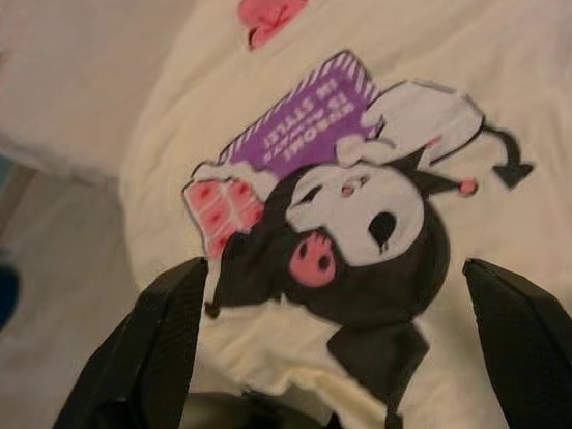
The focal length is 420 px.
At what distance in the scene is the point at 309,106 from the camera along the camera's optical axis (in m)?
0.30

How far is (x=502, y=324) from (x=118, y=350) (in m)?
0.08

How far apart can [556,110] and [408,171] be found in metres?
0.08

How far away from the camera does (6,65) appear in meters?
0.88

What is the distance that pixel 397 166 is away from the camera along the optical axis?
0.24m

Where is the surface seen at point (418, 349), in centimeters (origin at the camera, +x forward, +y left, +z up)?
(20.9, -6.7, -6.9)

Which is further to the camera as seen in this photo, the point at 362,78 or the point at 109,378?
the point at 362,78

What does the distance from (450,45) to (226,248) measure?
0.633ft

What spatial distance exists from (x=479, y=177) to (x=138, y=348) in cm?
19.7

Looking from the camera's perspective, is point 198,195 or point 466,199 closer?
point 466,199

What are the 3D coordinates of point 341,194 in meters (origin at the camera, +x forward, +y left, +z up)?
(0.256, -0.034, 0.012)

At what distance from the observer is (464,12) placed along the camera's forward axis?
24.9cm

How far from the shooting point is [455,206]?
219 millimetres

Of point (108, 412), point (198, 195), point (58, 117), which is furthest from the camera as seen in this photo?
point (58, 117)

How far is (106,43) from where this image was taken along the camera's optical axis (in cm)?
82.6

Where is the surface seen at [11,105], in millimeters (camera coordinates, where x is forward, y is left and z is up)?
(853, 544, 217)

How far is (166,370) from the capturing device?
0.259 ft

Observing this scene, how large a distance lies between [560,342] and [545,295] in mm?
13

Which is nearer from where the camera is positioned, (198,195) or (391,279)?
(391,279)

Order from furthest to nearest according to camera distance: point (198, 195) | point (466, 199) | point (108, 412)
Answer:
1. point (198, 195)
2. point (466, 199)
3. point (108, 412)

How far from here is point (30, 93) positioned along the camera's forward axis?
847 millimetres

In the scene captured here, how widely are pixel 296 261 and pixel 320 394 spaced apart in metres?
0.08

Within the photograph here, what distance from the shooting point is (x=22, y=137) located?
83.8 cm
